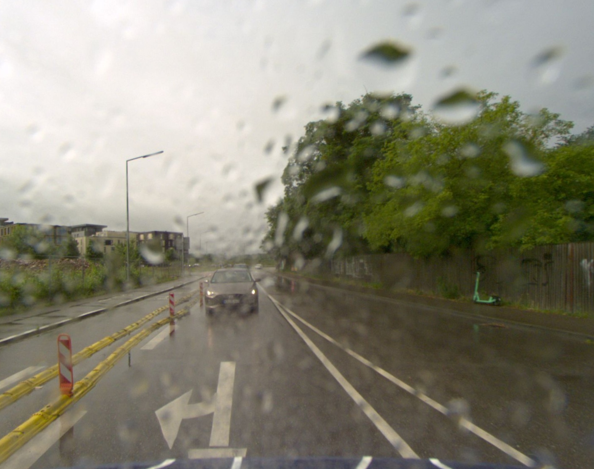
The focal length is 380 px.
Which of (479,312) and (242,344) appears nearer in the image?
(242,344)

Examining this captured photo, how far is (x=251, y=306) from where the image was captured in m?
12.4

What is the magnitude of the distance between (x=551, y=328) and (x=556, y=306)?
8.27ft

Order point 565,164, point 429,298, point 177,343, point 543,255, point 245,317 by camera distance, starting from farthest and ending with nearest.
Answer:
point 429,298 → point 565,164 → point 543,255 → point 245,317 → point 177,343

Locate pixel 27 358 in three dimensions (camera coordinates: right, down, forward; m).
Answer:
(-5.08, 2.31, 6.33)

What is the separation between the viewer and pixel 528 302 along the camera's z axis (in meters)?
13.6

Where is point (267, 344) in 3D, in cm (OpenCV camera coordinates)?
(-66, 228, 776)

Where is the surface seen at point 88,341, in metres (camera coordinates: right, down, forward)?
(-4.86, 2.46, 8.05)

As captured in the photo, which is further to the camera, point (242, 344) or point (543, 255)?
point (543, 255)

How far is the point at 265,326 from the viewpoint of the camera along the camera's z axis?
32.5 ft

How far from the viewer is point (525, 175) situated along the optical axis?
54.4 ft

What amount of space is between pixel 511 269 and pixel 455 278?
3.01 meters

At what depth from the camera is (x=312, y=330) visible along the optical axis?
380 inches

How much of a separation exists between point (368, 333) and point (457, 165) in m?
9.22

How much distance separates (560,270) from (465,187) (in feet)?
18.9

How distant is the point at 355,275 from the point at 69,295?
18630 millimetres

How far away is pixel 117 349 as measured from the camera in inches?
281

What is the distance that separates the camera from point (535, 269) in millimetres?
13399

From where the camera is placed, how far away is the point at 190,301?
1709 cm

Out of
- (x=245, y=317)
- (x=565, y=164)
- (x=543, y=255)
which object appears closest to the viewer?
(x=245, y=317)

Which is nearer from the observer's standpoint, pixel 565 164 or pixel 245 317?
pixel 245 317

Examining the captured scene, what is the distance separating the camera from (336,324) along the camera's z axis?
10.9m

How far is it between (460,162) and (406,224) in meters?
3.35
